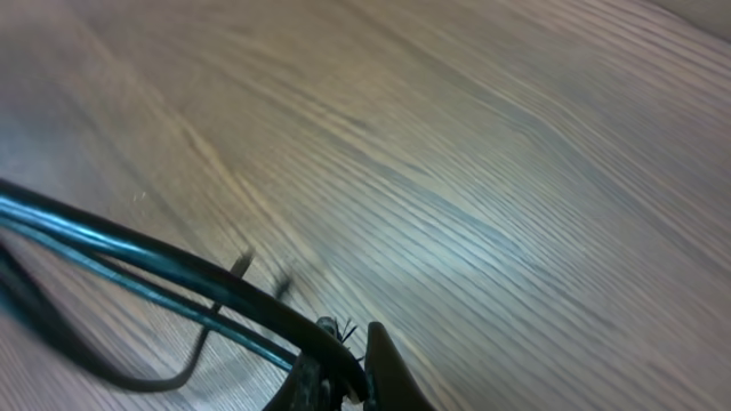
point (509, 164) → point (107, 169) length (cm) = 41.1
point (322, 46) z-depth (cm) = 38.5
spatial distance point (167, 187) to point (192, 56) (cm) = 15.1
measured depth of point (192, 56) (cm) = 41.0
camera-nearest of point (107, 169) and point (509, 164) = point (509, 164)
